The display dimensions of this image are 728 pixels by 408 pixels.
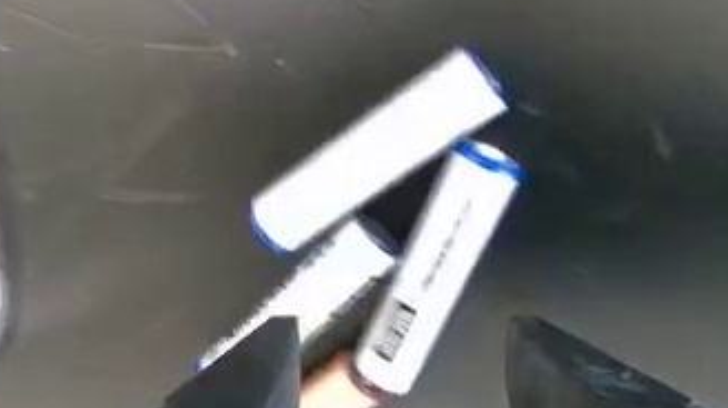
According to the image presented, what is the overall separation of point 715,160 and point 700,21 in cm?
2.1

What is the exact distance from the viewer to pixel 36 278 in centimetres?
12.7

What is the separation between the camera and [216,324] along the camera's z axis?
0.126m

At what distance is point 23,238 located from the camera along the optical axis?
12.4 centimetres

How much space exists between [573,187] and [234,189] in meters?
0.054

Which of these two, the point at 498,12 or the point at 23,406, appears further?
the point at 23,406

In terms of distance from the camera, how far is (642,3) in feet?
0.341

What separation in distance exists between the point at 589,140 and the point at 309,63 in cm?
4.4

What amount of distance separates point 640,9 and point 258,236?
0.220ft

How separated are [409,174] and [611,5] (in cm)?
3.7

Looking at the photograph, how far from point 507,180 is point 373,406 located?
1.88 inches

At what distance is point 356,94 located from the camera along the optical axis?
0.366 ft

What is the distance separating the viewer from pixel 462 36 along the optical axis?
0.108 m

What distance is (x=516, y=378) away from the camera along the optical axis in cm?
10.1

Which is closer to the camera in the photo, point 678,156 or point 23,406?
point 678,156

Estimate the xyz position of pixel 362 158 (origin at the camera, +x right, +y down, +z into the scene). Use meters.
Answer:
(0.000, -0.007, 0.108)

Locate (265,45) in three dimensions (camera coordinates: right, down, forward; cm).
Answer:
(-1.5, -2.4, 11.1)

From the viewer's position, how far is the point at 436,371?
12.4 cm

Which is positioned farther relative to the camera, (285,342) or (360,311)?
(360,311)

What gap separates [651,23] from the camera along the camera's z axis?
0.344 ft

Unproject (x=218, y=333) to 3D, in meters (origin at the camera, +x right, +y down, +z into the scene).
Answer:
(-0.026, 0.023, 0.126)
